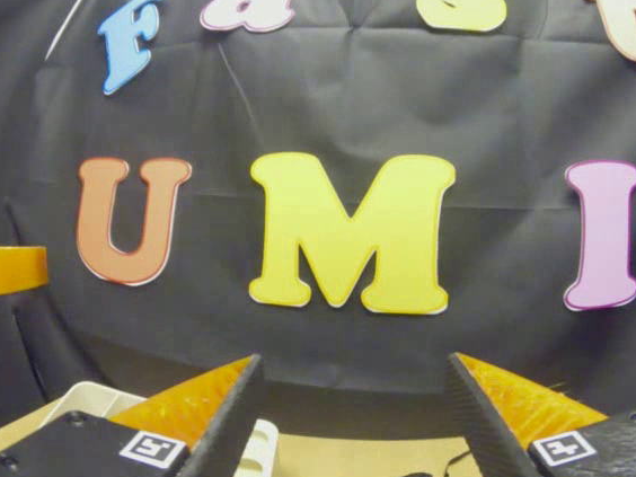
From the viewpoint of this photo, the spot at [115, 373] is 74.5 centimeters away.
From the viewpoint of this photo, the spot at [495, 280] is 57.5 centimeters away.
The spot at [206, 74] lies at roughly 71.7 centimeters from the camera.
The spot at [285, 147] sits 67.0 centimeters from the camera.
A string stretched from the spot at [495, 280] to the spot at [261, 180] would measure 46.3 centimeters.
